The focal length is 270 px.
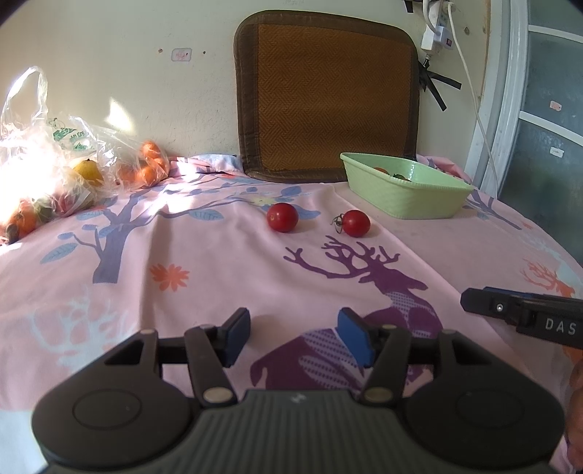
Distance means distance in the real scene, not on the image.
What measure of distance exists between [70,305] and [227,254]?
0.135m

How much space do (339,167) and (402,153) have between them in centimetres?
16.0

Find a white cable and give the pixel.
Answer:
(472,90)

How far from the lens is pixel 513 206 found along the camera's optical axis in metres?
0.547

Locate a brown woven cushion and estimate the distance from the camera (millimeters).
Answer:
(328, 98), 436 millimeters

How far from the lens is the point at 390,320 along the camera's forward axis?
0.565 feet

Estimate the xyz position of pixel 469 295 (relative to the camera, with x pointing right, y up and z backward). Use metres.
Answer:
(0.126, -0.033, -0.169)

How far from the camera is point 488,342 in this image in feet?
0.512

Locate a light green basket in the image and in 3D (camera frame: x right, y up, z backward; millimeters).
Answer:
(408,191), at (127, 68, -290)

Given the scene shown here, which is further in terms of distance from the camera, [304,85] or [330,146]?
[330,146]

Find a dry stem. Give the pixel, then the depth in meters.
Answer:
(339, 222), 0.267 meters

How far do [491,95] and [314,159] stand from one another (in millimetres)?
553

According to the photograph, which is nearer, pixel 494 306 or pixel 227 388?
pixel 227 388

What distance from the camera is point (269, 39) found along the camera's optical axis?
13.64 inches

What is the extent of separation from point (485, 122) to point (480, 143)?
67 mm

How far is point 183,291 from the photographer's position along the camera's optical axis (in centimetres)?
17.6

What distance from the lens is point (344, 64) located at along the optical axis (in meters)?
0.405

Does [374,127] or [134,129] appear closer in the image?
[134,129]

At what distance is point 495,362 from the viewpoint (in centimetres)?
6.2

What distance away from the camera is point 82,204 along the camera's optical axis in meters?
0.261

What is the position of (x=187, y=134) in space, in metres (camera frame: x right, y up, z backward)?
(-0.191, 0.201, -0.412)
